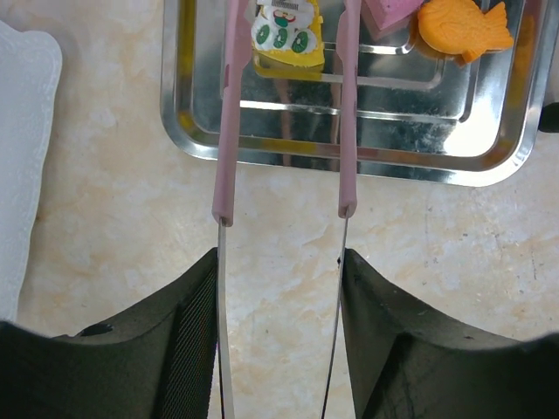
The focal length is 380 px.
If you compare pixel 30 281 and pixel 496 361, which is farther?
pixel 30 281

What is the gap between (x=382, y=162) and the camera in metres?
0.266

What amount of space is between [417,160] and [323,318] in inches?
5.53

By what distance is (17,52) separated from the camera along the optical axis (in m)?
0.274

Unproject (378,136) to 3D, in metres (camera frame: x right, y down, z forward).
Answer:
(0.071, -0.052, 0.269)

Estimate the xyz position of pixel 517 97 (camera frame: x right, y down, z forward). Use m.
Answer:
(0.160, -0.075, 0.250)

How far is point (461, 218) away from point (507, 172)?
0.044 meters

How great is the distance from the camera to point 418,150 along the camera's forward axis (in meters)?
0.267

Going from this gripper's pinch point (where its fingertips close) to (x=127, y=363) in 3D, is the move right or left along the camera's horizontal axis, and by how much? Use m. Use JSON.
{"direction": "left", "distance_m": 0.022}

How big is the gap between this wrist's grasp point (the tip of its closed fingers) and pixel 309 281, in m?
0.152

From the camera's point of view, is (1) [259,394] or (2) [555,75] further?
(1) [259,394]

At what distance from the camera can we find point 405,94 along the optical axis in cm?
26.2

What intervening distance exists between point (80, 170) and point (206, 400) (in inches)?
9.89

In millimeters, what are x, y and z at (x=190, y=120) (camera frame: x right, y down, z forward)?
(-66, -66, 282)

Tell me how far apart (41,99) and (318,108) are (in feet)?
0.673

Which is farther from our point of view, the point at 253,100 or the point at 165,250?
the point at 165,250

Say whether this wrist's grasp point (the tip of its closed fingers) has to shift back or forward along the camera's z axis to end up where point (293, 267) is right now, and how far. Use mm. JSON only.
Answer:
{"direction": "forward", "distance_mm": 146}

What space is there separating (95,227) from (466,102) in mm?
298

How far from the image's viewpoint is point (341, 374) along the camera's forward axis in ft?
1.002

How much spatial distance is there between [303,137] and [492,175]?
0.434 feet

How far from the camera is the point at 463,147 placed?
263 millimetres

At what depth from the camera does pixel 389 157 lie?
0.270 m

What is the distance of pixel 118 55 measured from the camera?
282 millimetres

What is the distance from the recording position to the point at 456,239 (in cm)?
27.6

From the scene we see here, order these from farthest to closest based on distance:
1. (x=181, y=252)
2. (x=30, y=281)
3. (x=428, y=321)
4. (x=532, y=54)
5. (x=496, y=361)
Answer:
1. (x=30, y=281)
2. (x=181, y=252)
3. (x=532, y=54)
4. (x=428, y=321)
5. (x=496, y=361)

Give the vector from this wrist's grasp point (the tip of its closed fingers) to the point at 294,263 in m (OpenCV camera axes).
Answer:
(0.011, 0.022, 0.145)

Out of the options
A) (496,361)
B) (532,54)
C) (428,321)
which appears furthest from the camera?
(532,54)
